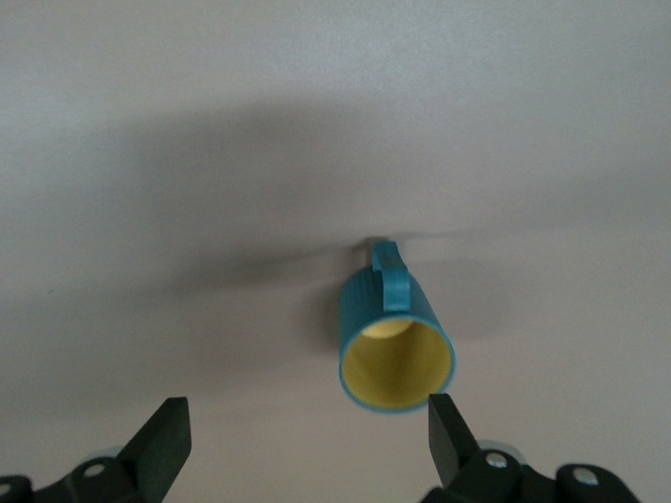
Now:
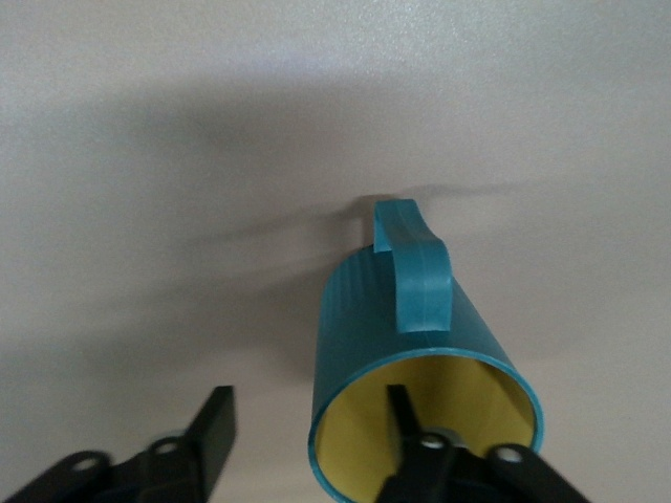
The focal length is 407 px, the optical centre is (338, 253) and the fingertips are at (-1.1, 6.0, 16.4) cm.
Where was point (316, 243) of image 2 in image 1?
[338, 264]
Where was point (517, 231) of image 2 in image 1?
[457, 258]
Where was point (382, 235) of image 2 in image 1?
[376, 261]
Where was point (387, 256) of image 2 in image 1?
[379, 272]
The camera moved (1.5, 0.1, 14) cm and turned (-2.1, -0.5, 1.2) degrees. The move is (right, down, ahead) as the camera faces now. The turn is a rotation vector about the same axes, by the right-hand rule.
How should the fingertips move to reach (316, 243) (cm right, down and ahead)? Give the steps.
In image 1: (338, 264)
Lens distortion: small
Corrected for the turn = (338, 264) rotated by (2.1, 0.5, -1.2) degrees = (342, 249)
Shift in x = 342 - 316 = 26 px
Pixels from centre = 342 - 338 = 4 px
Depth = (focal length × move right - pixels from centre × move ahead) / shift = (407 × 1.5 - 4 × 14) / 26 = (610.5 - 56) / 26 = 554.5 / 26 = 21.3 cm
Right of the camera = (x - centre x) × depth / focal length = (316 - 338) × 21.3 / 407 = -1.2 cm
Down from the camera = (y - centre y) × depth / focal length = (243 - 253) × 21.3 / 407 = -0.5 cm
From the fingertips = (right, down, depth) - fingertips = (-1.2, -0.5, 21.3) - (-1.1, 6.0, 16.4) = (-0.1, -6.5, 4.9) cm
Is that point where the fingertips would close? no
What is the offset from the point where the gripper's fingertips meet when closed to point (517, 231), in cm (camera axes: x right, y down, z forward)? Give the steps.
In image 1: (457, 258)
Lens distortion: small
Corrected for the turn = (457, 258) rotated by (2.1, 0.5, -1.2) degrees = (461, 241)
Shift in x = 461 - 517 = -56 px
Pixels from centre = 461 - 338 = 123 px
Depth = (focal length × move right - pixels from centre × move ahead) / shift = (407 × 1.5 - 123 × 14) / (-56) = (610.5 - 1722) / (-56) = -1111.5 / (-56) = 19.8 cm
Right of the camera = (x - centre x) × depth / focal length = (517 - 338) × 19.8 / 407 = 8.7 cm
Down from the camera = (y - centre y) × depth / focal length = (231 - 253) × 19.8 / 407 = -1.1 cm
From the fingertips = (right, down, depth) - fingertips = (8.7, -1.1, 19.8) - (-1.1, 6.0, 16.4) = (9.8, -7.1, 3.4) cm
Is that point where the fingertips would close? no
